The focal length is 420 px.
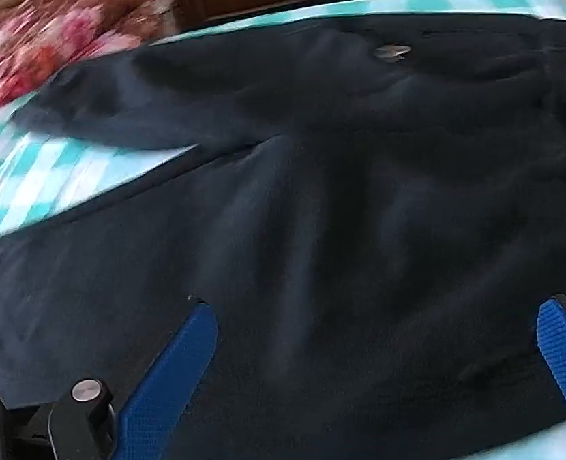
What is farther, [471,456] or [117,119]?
[117,119]

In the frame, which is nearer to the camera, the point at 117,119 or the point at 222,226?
the point at 222,226

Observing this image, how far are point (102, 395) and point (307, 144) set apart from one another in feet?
0.881

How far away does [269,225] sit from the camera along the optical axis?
29.7 cm

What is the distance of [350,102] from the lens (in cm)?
32.8

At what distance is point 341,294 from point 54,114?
52.0 cm

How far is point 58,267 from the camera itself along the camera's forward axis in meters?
0.361

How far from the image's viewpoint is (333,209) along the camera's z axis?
0.928ft

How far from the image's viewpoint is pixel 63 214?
1.329 ft

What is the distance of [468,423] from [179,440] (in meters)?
0.170

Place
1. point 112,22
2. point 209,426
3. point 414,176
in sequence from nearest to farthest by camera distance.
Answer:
point 209,426 < point 414,176 < point 112,22

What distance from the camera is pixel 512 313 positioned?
8.23 inches

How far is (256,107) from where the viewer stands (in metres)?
0.361

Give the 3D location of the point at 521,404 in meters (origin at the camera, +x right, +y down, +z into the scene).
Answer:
(0.119, 0.097, 0.182)

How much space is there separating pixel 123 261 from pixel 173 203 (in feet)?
0.218

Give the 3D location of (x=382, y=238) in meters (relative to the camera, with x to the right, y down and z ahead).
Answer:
(0.063, 0.006, 0.261)

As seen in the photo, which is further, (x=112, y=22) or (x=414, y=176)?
(x=112, y=22)

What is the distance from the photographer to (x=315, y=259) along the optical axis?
27.1cm

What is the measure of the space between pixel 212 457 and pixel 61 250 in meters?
0.254

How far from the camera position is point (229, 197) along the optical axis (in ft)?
1.087

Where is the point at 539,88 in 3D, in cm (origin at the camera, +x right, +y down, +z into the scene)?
(20.4, -11.4, 27.9)

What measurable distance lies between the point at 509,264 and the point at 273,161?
0.188 metres

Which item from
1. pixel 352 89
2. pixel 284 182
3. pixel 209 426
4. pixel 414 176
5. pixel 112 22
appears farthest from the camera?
pixel 112 22
